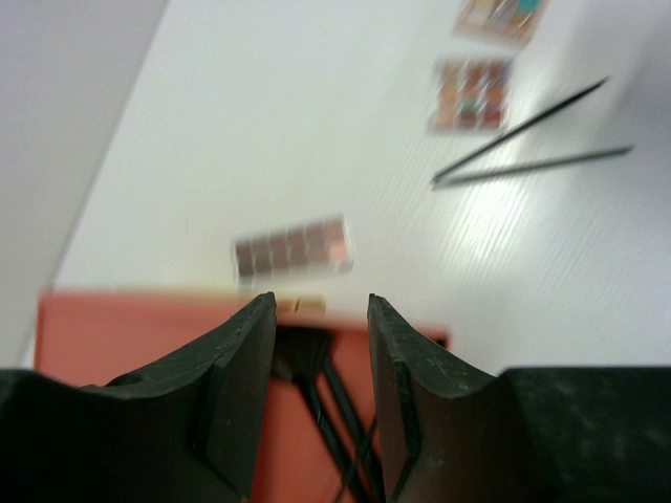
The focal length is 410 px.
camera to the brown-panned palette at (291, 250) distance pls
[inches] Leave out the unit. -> 16.8
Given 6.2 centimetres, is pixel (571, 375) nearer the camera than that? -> Yes
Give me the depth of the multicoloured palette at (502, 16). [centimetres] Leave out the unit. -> 37.8
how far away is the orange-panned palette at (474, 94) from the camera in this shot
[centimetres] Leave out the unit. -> 38.0
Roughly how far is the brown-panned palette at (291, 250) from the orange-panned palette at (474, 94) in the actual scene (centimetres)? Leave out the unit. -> 23.2
